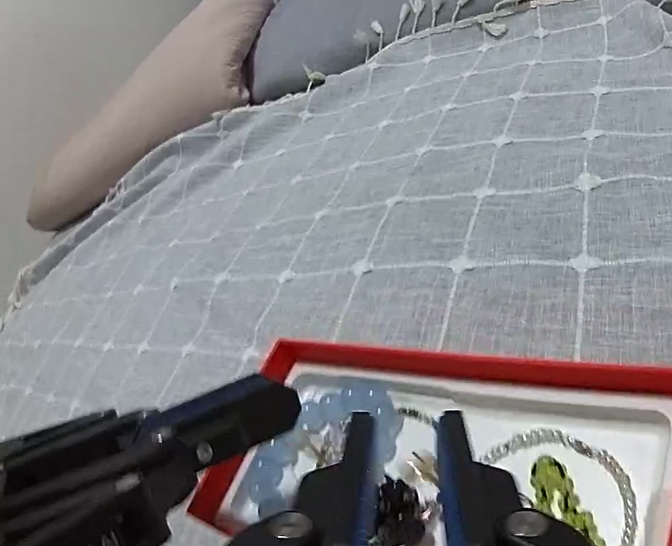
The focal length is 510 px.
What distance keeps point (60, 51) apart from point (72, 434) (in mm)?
1798

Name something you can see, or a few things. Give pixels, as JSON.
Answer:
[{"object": "thin clear-bead strand", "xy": [606, 458]}]

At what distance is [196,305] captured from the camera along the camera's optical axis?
426 millimetres

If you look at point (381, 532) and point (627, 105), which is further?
point (627, 105)

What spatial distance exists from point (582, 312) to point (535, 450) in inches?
3.82

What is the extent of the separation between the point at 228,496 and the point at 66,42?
1.843m

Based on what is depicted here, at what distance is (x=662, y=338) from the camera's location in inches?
7.59

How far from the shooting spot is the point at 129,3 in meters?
1.708

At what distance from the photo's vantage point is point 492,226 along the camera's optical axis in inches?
12.00

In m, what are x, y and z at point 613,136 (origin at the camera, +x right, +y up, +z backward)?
(0.191, 0.099, -0.312)

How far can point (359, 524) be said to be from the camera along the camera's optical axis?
0.080 meters

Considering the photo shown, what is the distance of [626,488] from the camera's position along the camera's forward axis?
0.131 metres

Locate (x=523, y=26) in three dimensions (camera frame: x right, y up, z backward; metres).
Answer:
(0.197, 0.276, -0.489)

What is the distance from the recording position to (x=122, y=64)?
1698mm

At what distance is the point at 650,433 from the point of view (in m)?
0.136

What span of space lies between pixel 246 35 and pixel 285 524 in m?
0.881

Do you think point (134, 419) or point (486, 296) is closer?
point (134, 419)

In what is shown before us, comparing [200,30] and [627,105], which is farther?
[200,30]
